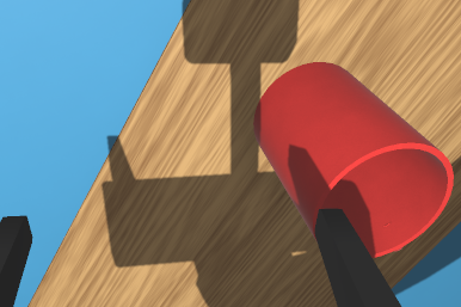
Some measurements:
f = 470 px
gripper has to go right for the mug seen at (339, 134)?
Answer:
Yes
If the gripper were to line up with point (269, 77), would it shift left or right?
Answer:
right
For this frame, decide whether the end effector is aligned with point (51, 23) to within 4 cm.
Answer:
No
Along the approach direction, how far is point (269, 77) past the fingertips, in centimeters?
Answer:
15.6
Robot, how far forward along the gripper's axis is the mug seen at (339, 134) from your fingertips, in centimeters?
Answer:
8.4
Is the gripper going to be short of point (51, 23) even after moving 28 cm in the direction it points?
Answer:
No
